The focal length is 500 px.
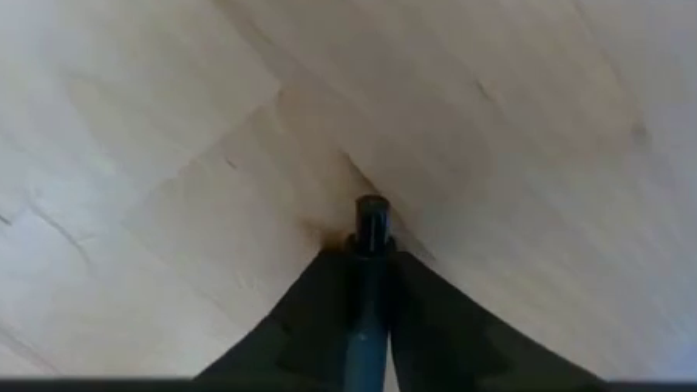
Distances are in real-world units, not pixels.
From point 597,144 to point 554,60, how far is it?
19 millimetres

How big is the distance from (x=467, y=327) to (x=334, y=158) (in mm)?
39

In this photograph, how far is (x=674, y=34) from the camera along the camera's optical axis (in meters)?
0.08

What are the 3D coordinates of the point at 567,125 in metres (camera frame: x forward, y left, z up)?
(0.090, -0.039, 0.013)

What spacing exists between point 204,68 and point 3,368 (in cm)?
9.7

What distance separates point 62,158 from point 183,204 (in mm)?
24

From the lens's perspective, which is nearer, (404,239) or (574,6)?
(574,6)

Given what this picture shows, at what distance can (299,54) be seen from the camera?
0.08m

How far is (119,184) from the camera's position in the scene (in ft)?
0.31

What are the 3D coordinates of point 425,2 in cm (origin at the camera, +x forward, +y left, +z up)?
(7.9, -1.2, 3.1)

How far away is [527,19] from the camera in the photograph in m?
0.08

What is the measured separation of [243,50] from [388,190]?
0.121 feet

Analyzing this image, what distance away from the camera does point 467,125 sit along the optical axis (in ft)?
0.29

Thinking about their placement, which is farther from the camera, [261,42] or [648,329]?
[648,329]

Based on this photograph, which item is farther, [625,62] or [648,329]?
[648,329]

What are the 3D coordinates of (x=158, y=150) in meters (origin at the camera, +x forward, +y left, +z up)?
(0.092, 0.036, 0.009)

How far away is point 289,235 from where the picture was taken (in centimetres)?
10.2

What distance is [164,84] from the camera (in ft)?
0.28

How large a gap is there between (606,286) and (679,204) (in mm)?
22

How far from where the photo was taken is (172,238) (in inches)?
4.01

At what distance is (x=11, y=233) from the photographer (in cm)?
10.1
